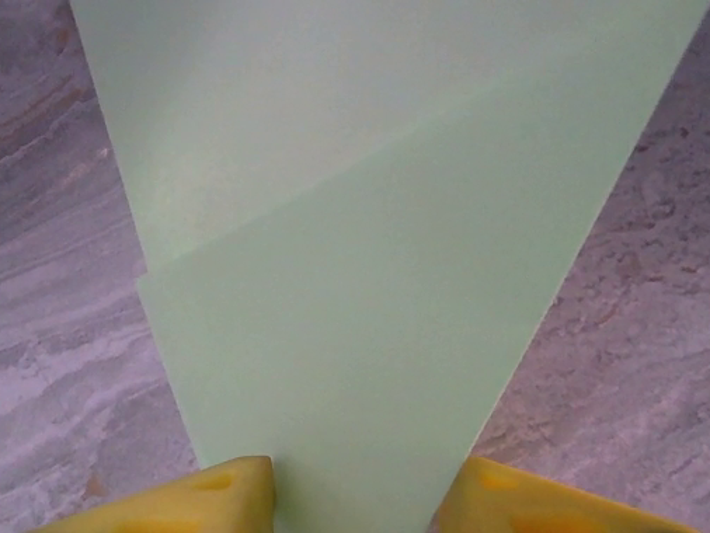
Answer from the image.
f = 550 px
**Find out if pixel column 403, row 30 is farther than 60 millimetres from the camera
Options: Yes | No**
Yes

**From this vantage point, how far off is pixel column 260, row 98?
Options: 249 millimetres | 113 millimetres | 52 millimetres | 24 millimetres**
113 millimetres

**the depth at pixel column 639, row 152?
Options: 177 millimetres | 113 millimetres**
113 millimetres

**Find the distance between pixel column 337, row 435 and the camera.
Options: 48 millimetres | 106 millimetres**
106 millimetres

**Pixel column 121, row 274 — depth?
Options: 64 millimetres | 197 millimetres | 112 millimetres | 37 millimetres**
112 millimetres

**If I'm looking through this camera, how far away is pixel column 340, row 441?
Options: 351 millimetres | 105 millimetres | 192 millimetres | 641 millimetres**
105 millimetres

